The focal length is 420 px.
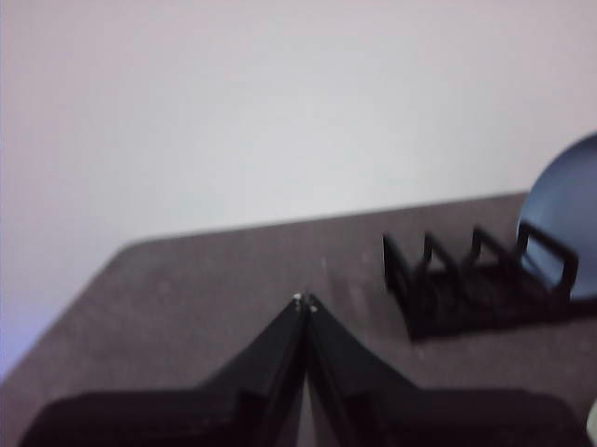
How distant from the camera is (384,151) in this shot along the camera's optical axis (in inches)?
31.35

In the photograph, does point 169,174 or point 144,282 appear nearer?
point 144,282

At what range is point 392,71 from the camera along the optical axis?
0.74 m

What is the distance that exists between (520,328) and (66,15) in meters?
0.80

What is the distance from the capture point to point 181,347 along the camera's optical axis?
495 millimetres

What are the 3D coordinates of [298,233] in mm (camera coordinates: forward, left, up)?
(766, 0, -19)

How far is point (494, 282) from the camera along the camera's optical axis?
51.5 centimetres

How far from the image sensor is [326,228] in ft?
2.54

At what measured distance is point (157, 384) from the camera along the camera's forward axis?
17.36 inches

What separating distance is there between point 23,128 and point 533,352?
33.30 inches

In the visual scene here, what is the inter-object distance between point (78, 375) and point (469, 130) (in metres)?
0.73

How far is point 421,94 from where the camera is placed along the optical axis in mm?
760

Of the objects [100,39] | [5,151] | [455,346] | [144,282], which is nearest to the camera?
[455,346]

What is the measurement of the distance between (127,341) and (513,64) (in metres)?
0.76

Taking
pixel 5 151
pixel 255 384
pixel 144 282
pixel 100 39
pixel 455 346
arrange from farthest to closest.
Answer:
pixel 5 151 → pixel 100 39 → pixel 144 282 → pixel 455 346 → pixel 255 384

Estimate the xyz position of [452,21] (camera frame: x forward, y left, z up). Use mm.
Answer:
(718, -261, 342)

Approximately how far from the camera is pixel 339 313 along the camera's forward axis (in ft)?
1.70

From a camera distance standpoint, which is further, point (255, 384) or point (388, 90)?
point (388, 90)

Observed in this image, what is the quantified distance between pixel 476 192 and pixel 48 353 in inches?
29.75

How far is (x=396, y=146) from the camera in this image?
79.4 cm

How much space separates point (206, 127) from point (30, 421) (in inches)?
20.43

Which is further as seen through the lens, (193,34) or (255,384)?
(193,34)

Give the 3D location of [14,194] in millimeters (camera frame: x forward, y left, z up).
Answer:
(799, 527, 54)
